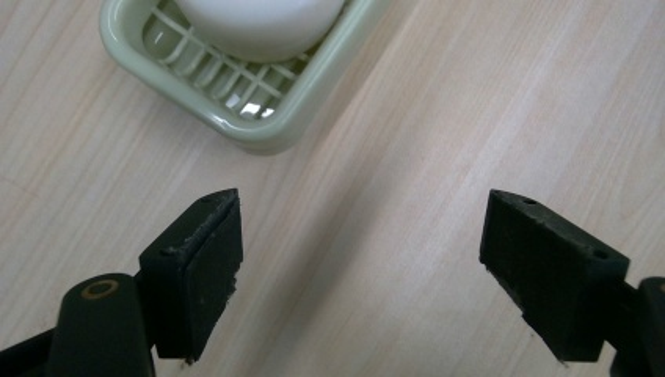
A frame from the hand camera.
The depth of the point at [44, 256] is 6.2 inches.
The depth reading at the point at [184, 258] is 2.6 inches.
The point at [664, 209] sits 6.6 inches from the camera.
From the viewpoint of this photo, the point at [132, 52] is 5.0 inches away.
